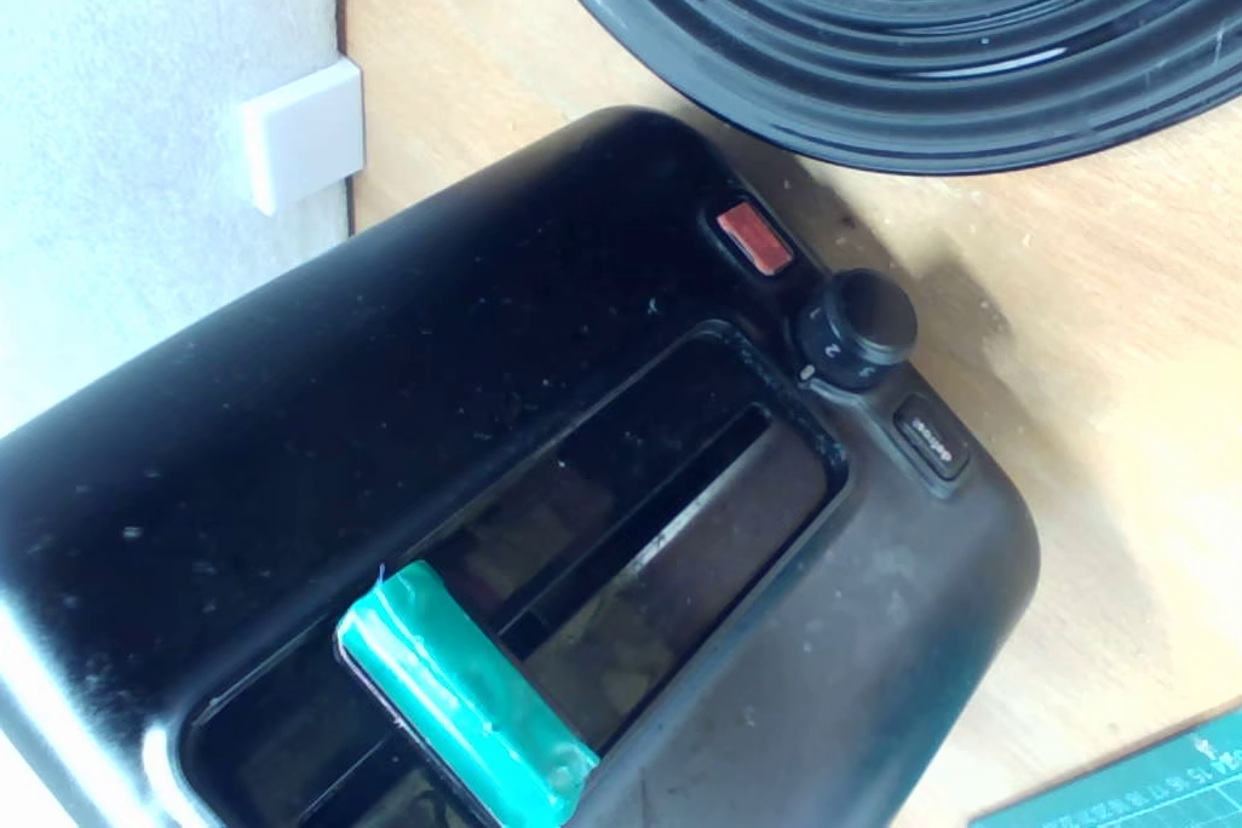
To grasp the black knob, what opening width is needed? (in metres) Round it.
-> 0.03 m
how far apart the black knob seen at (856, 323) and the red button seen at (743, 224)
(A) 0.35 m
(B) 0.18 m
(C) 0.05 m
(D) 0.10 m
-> C
